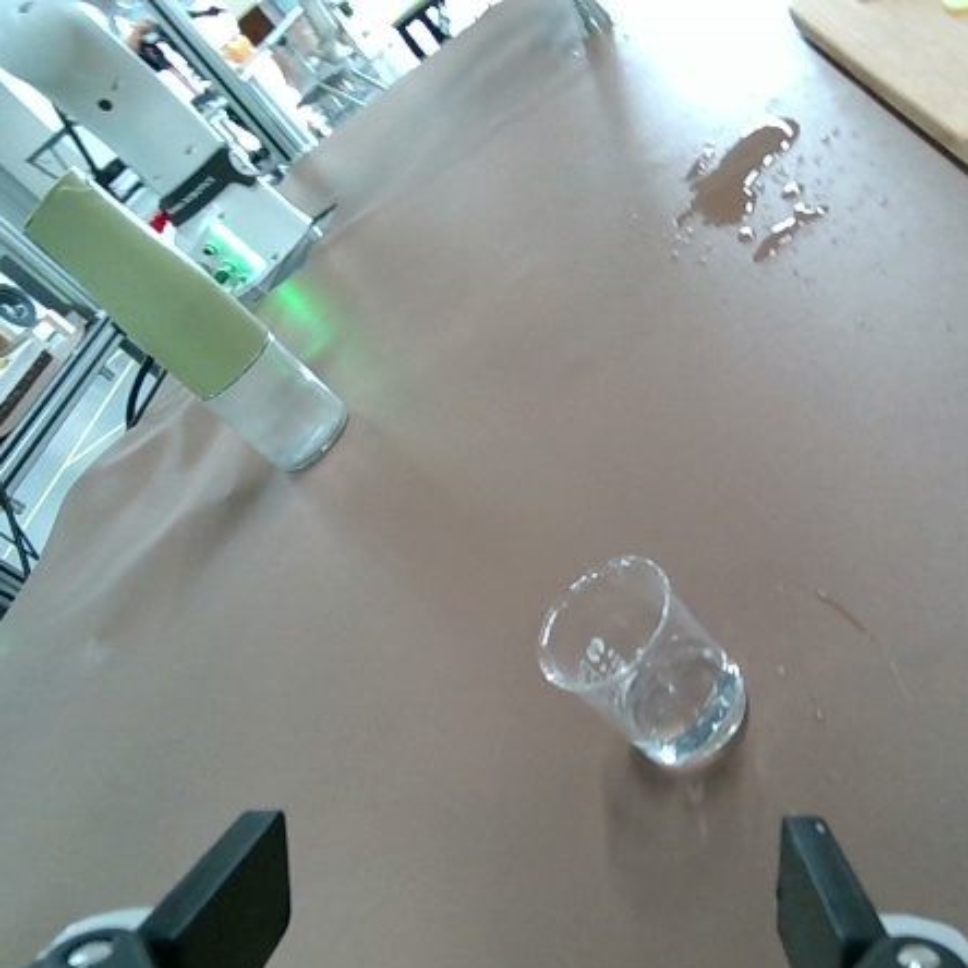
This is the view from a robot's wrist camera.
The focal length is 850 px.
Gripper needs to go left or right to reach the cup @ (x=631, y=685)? Right, I think.
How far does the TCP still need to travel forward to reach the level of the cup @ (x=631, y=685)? 8.9 cm from the fingertips.
